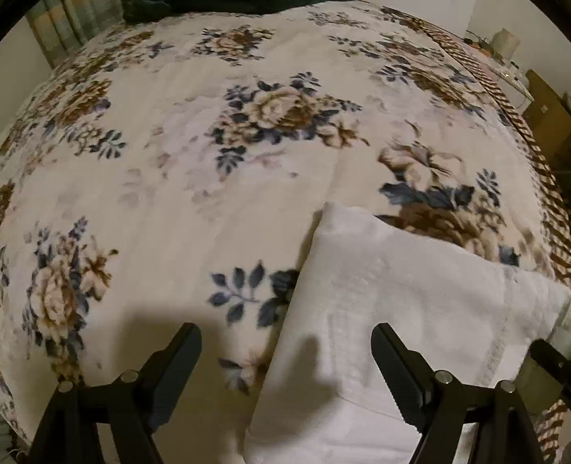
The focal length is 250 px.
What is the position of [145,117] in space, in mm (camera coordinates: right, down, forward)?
(-210, -178, 307)

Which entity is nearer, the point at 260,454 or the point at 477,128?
the point at 260,454

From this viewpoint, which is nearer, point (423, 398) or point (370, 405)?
point (423, 398)

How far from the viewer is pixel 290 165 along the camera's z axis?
0.270m

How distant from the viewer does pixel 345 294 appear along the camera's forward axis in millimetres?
196

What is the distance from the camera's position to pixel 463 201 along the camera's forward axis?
0.840 feet

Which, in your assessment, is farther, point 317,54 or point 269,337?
point 317,54

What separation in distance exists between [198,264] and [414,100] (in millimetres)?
418

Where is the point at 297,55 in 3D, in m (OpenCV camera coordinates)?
(0.022, -0.339, 0.388)

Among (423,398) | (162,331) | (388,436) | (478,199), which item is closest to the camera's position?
(423,398)

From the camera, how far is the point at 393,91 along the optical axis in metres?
0.351

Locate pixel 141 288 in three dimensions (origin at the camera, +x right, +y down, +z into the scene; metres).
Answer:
(-0.140, 0.052, 0.209)

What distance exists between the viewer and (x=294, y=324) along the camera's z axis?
0.614 feet

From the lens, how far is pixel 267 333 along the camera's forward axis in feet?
0.646

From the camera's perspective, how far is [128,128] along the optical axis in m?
0.299

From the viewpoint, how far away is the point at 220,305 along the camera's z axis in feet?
0.674

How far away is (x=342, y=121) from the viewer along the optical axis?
306mm

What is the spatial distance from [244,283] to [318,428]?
0.139 m

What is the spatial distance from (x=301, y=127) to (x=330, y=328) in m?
0.238

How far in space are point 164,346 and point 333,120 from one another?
1.072 feet

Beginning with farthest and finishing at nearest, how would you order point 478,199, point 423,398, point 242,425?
point 478,199, point 242,425, point 423,398

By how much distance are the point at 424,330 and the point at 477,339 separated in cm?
6.7

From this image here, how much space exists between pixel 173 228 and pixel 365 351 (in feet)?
0.695
